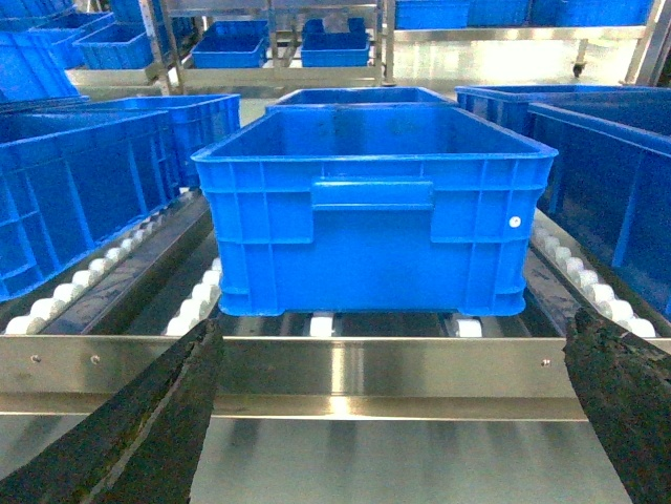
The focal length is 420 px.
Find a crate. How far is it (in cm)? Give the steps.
Position in the image: (385, 207)
Edge pixels: (212, 211), (534, 209)
Apparent size = sqrt((534 - 212)**2 + (211 - 209)**2) = 322 px
Physical size ~ 28.8 cm
Distance = focal length * physical size / apparent size = 420 * 28.8 / 322 = 37.6 cm
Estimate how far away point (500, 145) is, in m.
0.465
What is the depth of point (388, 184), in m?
0.351
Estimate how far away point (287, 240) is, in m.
0.390
